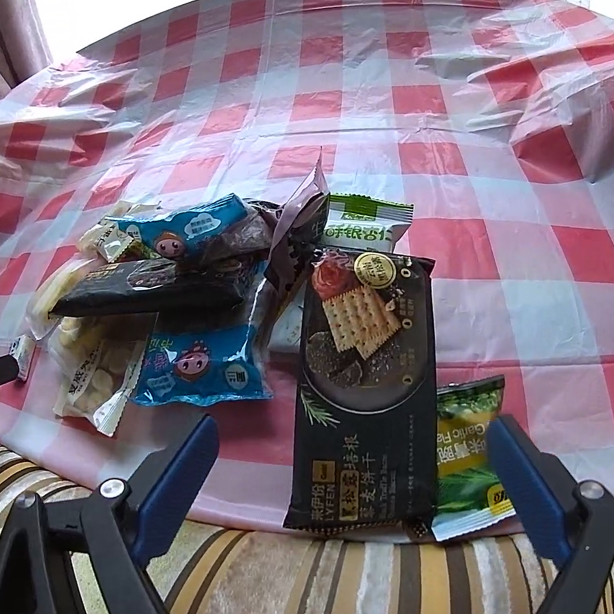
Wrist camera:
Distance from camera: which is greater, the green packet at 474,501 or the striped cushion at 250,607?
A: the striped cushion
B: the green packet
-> B
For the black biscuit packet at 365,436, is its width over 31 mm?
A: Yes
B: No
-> A
